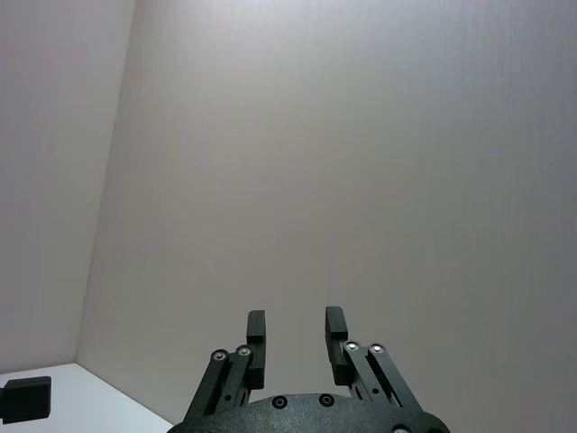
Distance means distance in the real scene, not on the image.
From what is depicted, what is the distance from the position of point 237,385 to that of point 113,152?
0.779 meters

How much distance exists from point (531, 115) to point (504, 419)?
279 mm

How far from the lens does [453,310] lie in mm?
349

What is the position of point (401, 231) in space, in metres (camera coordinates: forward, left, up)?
(0.392, -0.127, -0.016)

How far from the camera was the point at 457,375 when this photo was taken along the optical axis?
1.110ft

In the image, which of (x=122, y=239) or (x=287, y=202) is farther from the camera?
(x=122, y=239)

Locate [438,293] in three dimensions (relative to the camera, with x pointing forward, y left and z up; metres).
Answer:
(0.360, -0.155, -0.078)

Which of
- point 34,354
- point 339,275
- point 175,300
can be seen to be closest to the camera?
point 339,275

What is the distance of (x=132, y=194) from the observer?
0.712m

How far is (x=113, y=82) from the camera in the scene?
2.390 feet

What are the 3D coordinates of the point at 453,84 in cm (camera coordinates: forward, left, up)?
(37.8, -17.9, 14.2)

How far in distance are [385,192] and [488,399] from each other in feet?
0.739

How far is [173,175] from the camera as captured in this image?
0.639 metres

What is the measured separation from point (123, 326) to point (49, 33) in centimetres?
54.9

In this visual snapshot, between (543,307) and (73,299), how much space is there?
2.507 feet

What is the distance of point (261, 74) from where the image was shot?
0.544 metres

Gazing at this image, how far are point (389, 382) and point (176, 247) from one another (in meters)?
0.529

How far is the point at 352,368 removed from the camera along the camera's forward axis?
136 millimetres

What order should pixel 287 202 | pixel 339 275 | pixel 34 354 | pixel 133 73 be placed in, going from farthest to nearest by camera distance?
1. pixel 133 73
2. pixel 34 354
3. pixel 287 202
4. pixel 339 275

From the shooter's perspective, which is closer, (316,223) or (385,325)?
(385,325)

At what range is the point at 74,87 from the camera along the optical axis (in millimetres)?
673

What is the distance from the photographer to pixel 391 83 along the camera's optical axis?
42.0cm

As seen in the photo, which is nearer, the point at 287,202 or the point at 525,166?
the point at 525,166
